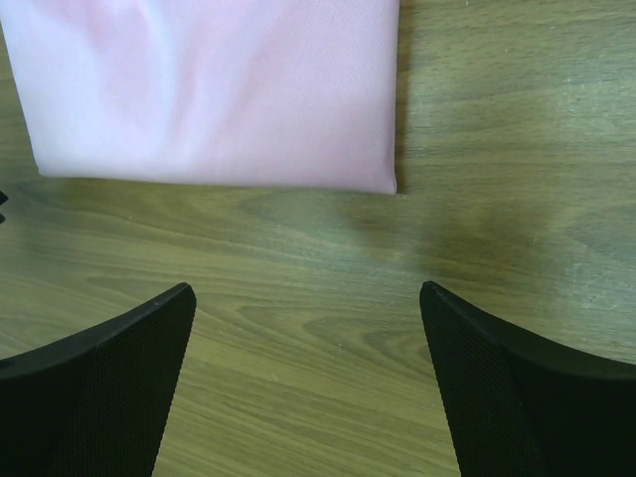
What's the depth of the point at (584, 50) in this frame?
13.8 centimetres
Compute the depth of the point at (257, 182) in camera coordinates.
19.0 centimetres
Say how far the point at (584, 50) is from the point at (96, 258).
31.0 centimetres
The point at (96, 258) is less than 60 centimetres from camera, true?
yes
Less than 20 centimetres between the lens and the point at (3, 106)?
no
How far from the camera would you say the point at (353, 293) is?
20.2 centimetres
